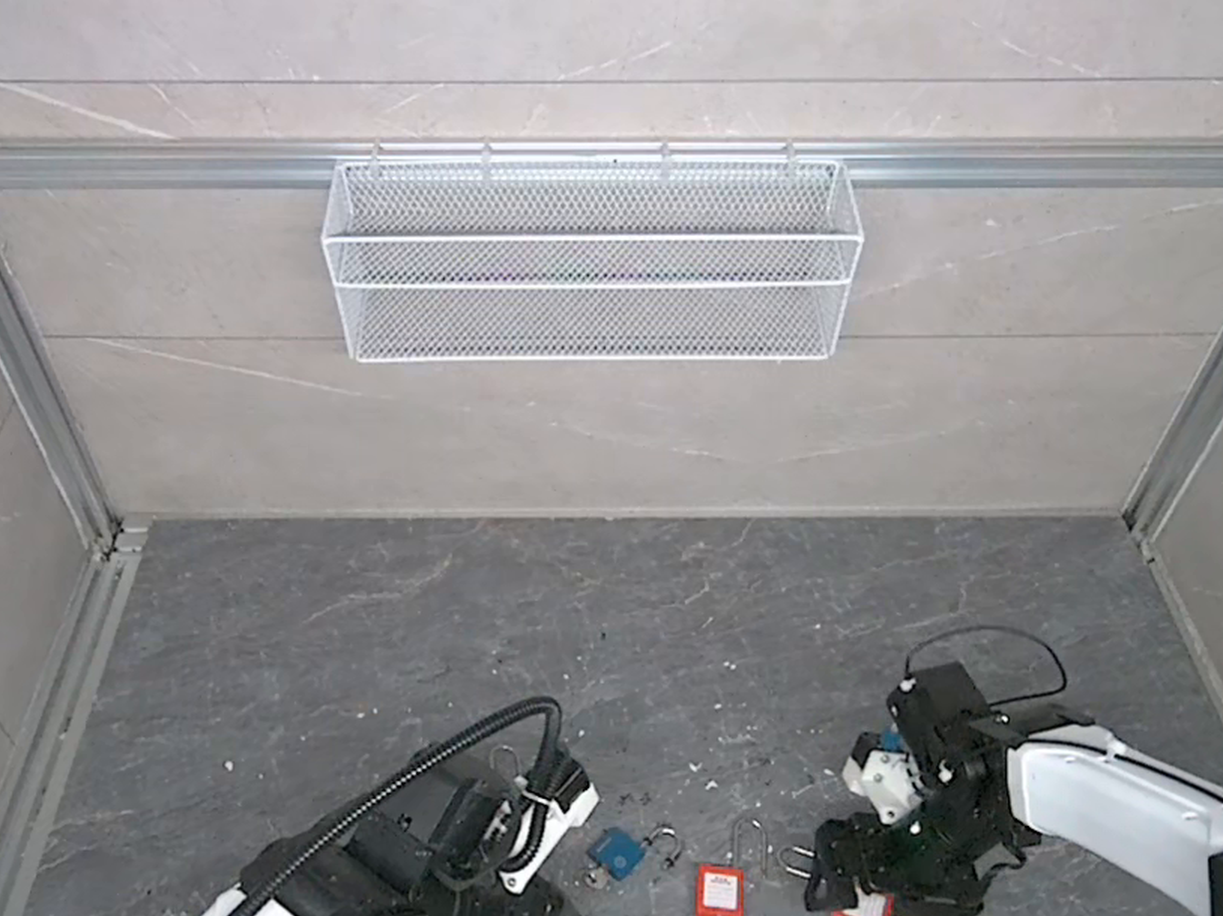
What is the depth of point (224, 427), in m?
1.18
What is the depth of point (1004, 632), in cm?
114.2
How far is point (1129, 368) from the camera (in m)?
1.12
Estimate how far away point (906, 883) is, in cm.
82.3
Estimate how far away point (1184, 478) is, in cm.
120.3
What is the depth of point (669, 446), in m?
1.21
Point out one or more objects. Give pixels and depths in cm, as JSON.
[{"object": "blue padlock", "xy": [619, 850], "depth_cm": 97.1}]
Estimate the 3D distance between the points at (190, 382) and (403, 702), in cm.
40.2
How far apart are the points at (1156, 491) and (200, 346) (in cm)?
104.0
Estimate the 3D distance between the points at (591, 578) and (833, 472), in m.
0.30
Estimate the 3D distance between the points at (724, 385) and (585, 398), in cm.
15.1
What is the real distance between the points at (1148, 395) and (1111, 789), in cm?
72.8
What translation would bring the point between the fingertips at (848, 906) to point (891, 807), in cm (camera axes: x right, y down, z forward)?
1.9, -9.4, -6.1
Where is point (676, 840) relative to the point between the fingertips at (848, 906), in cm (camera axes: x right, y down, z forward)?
-13.8, -4.3, 6.1
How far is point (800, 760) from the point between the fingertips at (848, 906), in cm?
16.2
